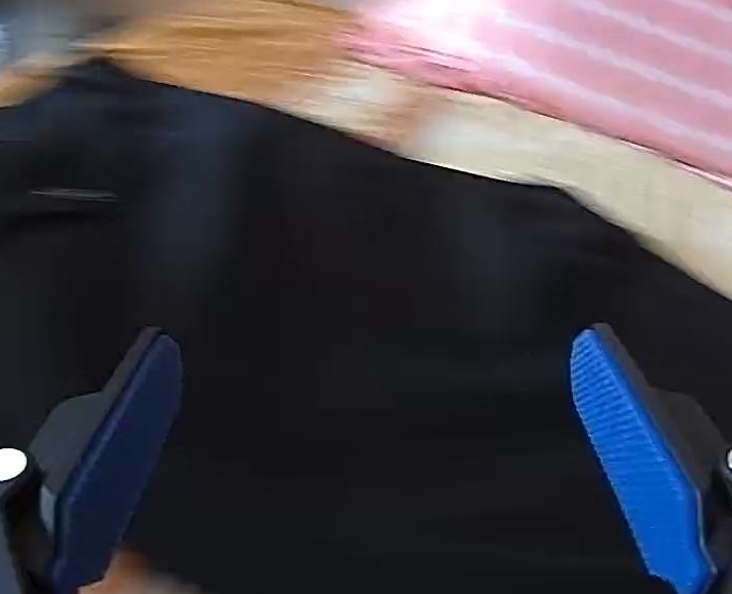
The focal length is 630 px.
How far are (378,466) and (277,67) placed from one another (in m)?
0.356

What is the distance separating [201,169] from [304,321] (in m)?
0.093

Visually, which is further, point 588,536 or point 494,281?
point 494,281

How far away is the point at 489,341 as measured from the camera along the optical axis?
24.8 centimetres

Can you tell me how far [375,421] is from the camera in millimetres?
205

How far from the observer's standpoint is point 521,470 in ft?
0.658

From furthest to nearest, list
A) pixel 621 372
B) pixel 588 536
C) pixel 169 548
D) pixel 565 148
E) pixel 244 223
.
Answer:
1. pixel 565 148
2. pixel 244 223
3. pixel 588 536
4. pixel 169 548
5. pixel 621 372

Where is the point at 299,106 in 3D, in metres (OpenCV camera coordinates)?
(-0.046, -0.129, 0.414)

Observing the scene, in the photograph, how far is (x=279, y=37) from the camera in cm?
50.4

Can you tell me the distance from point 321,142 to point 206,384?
15.6 centimetres

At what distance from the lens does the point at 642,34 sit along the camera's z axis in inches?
17.49

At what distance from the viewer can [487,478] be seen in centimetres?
19.6

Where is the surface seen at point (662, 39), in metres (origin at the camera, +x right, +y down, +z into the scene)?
(0.243, -0.201, 0.441)

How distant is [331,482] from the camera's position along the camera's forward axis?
7.22 inches

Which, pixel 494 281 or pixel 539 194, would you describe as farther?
pixel 539 194

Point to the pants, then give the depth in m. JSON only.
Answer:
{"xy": [341, 328], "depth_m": 0.231}

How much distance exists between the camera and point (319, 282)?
0.244 meters

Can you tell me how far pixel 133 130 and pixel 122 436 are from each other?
238 millimetres
